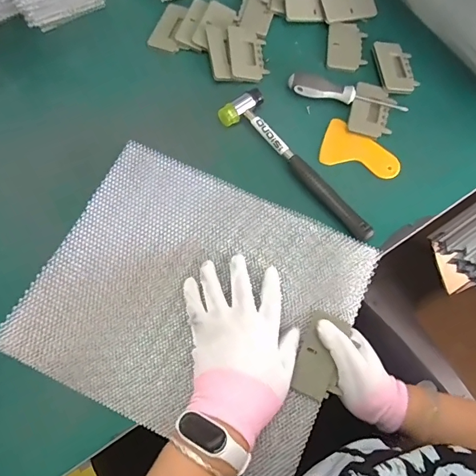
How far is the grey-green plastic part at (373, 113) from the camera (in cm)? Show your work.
Opposite edges: (378, 86), (367, 136)
Real size ~ 6.9 cm
Apparent size = sqrt((378 - 367)**2 + (136 - 86)**2) = 51 px
Focal length ~ 410 px
Depth = focal length * real size / apparent size = 410 * 6.9 / 51 = 55.5 cm
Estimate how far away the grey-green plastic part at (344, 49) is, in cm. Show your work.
Opposite edges: (347, 23), (347, 71)
Real size ~ 6.9 cm
Apparent size = 71 - 23 = 48 px
Depth = focal length * real size / apparent size = 410 * 6.9 / 48 = 58.9 cm
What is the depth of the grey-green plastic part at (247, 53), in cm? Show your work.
Opposite edges: (243, 27), (249, 81)
Real size ~ 7.6 cm
Apparent size = sqrt((249 - 243)**2 + (81 - 27)**2) = 54 px
Depth = focal length * real size / apparent size = 410 * 7.6 / 54 = 57.7 cm
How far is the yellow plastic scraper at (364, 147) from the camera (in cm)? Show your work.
Opposite edges: (320, 146), (401, 165)
Real size ~ 10.8 cm
Apparent size = sqrt((401 - 320)**2 + (165 - 146)**2) = 83 px
Depth = focal length * real size / apparent size = 410 * 10.8 / 83 = 53.3 cm
